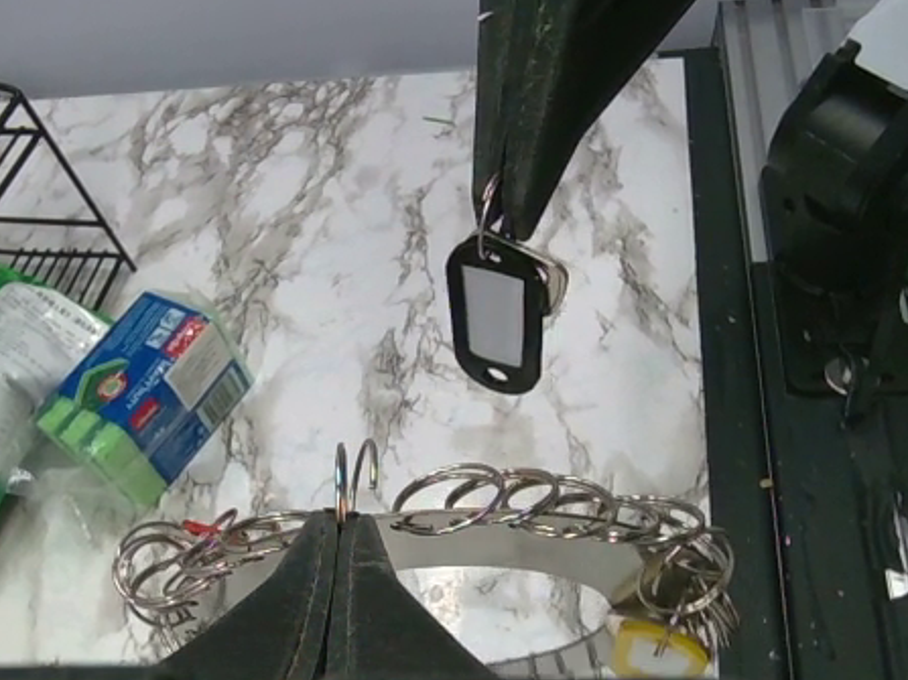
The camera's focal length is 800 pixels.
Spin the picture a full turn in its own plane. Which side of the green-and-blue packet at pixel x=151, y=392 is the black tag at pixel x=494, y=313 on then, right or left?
Right
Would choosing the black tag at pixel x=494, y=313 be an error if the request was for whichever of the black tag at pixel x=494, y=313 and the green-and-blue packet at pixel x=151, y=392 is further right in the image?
No
